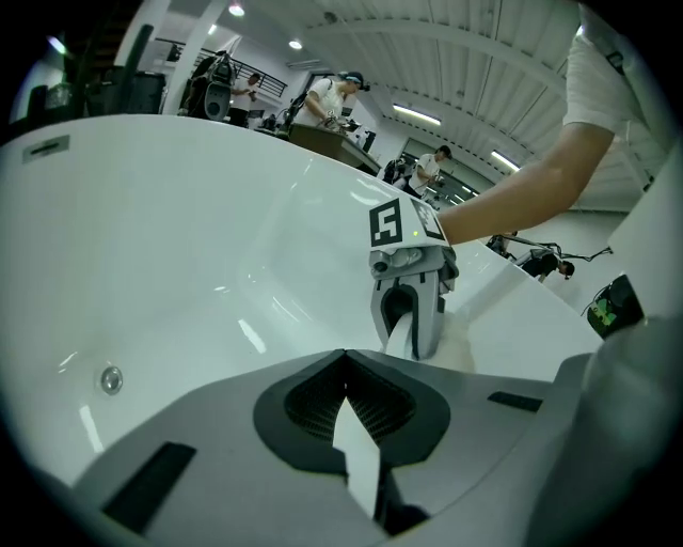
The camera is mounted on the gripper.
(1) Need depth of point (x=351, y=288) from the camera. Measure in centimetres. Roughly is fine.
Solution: 47 cm
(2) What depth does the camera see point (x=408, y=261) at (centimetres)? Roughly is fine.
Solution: 19 cm
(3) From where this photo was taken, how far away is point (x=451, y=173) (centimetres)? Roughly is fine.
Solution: 390 cm
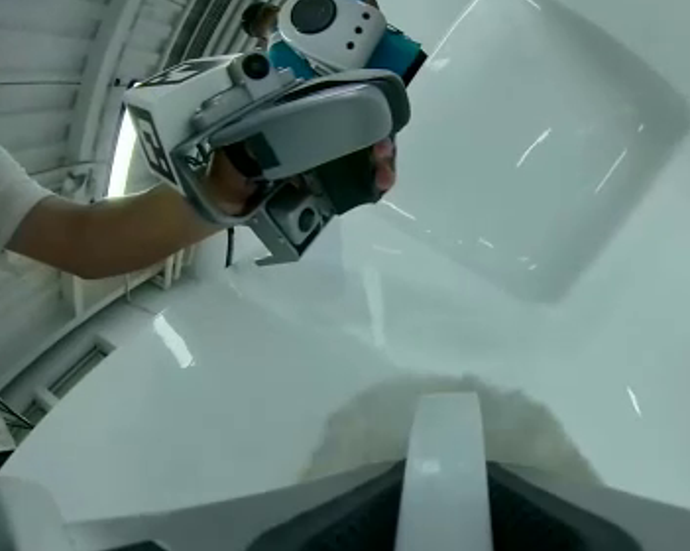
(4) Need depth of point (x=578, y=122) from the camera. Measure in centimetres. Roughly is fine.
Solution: 41 cm
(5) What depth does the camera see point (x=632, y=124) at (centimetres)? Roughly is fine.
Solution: 35 cm
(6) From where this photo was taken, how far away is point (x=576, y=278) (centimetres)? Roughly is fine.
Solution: 41 cm
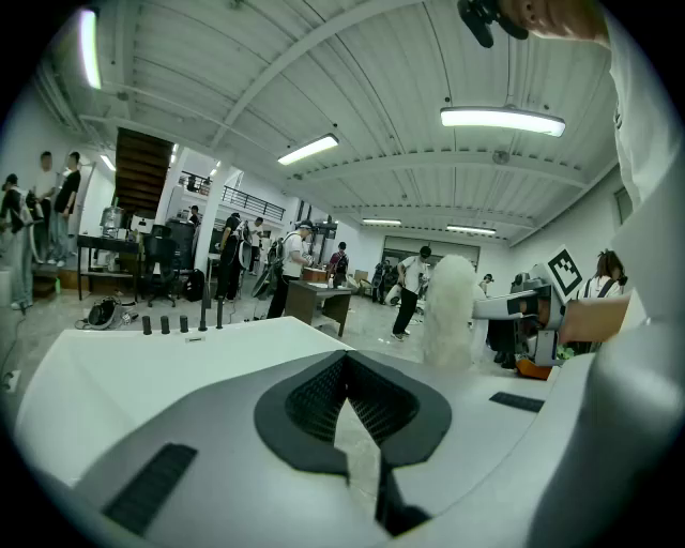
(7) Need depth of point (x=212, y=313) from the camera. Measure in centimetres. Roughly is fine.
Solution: 201 cm
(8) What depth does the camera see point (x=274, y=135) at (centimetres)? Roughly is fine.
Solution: 209 cm
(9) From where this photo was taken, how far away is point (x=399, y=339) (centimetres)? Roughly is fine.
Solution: 268 cm
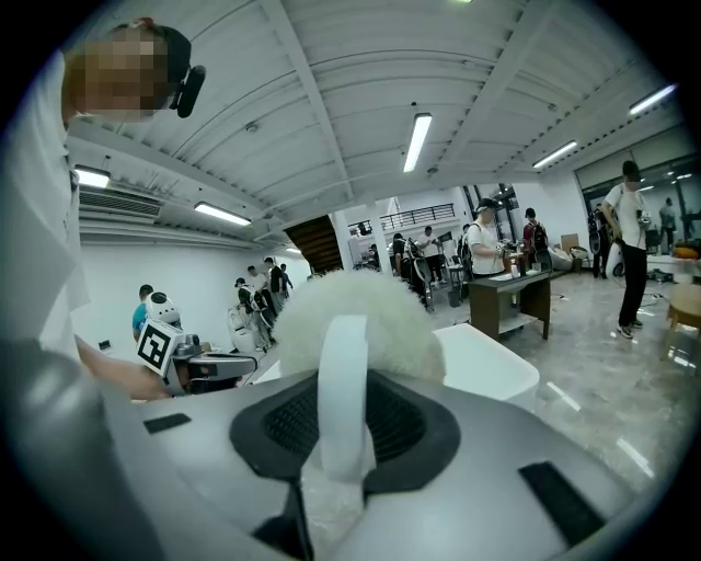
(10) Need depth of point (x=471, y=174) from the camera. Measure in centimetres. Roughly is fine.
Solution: 317 cm
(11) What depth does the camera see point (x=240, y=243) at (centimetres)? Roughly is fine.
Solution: 374 cm
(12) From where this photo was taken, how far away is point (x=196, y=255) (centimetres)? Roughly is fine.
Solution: 273 cm
